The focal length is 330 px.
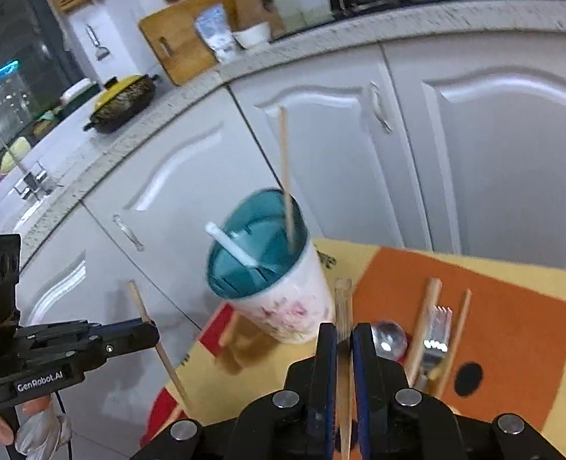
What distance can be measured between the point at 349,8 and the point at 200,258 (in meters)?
0.75

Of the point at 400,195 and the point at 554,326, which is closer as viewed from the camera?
the point at 554,326

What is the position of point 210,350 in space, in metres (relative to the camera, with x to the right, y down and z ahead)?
(-0.106, 0.164, 0.429)

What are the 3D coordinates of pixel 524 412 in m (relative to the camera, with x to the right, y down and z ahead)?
(0.203, 0.158, 0.194)

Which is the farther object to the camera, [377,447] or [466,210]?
[466,210]

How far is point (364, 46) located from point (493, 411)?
57.3 cm

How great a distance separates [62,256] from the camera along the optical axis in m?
0.59

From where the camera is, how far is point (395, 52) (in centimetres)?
48.1

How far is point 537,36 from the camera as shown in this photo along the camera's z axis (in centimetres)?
29.7

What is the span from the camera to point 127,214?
2.261 feet

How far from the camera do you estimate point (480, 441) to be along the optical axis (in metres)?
0.06

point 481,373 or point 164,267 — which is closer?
point 481,373

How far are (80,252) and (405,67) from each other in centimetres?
73.4

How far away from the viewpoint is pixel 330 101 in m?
0.65

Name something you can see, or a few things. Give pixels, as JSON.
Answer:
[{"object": "chopstick", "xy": [345, 351]}]

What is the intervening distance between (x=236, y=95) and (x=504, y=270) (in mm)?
754

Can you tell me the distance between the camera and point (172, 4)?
897mm

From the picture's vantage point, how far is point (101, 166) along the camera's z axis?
605mm
